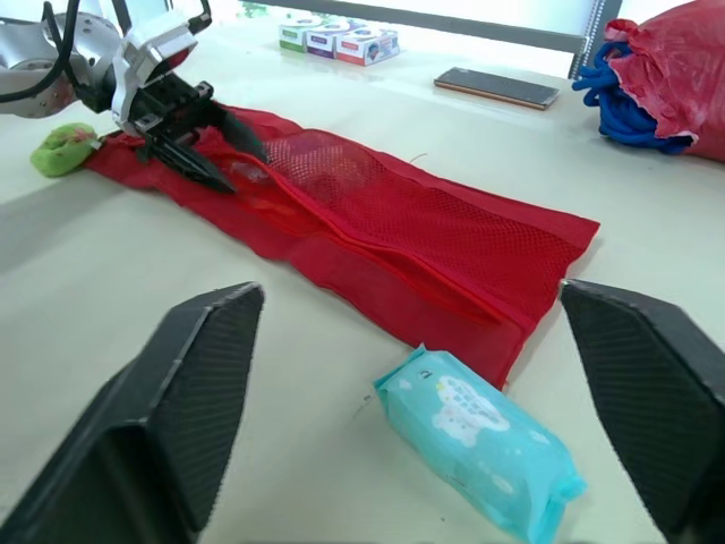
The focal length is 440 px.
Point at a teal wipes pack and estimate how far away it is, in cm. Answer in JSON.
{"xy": [512, 469], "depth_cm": 18.0}
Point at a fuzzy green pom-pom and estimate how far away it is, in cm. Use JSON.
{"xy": [71, 142], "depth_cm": 40.7}
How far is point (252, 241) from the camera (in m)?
0.336
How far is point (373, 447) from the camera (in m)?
0.215
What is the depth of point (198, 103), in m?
0.379
